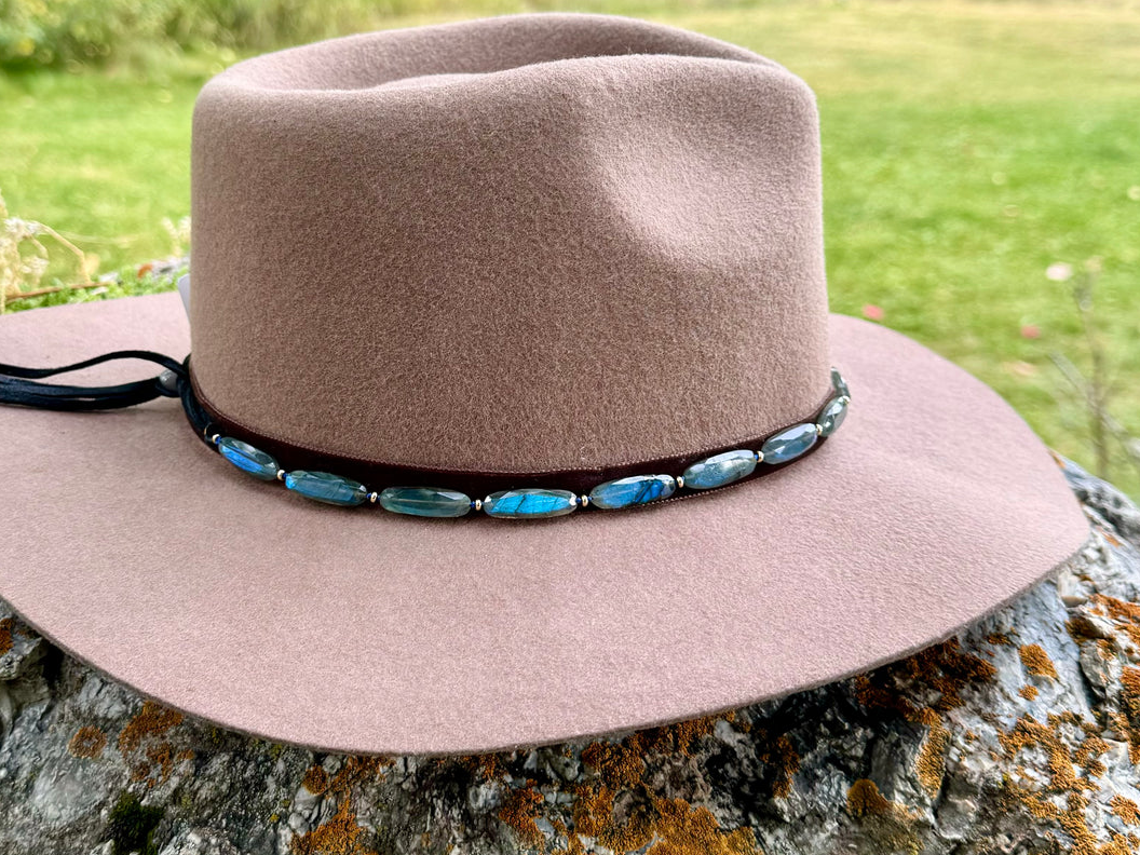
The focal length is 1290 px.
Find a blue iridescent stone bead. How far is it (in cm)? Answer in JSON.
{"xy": [529, 503], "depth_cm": 37.4}
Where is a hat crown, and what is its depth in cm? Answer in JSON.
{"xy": [510, 245], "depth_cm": 36.4}
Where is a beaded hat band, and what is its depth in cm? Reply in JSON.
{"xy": [345, 475], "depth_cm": 38.8}
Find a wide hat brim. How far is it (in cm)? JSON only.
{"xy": [483, 584], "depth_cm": 35.7}
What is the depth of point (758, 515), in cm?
38.6
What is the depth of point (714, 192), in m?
0.394
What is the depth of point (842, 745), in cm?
38.2
